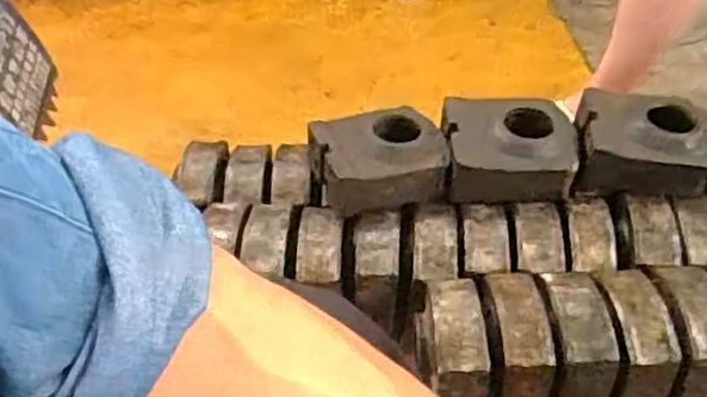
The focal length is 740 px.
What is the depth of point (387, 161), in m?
1.051
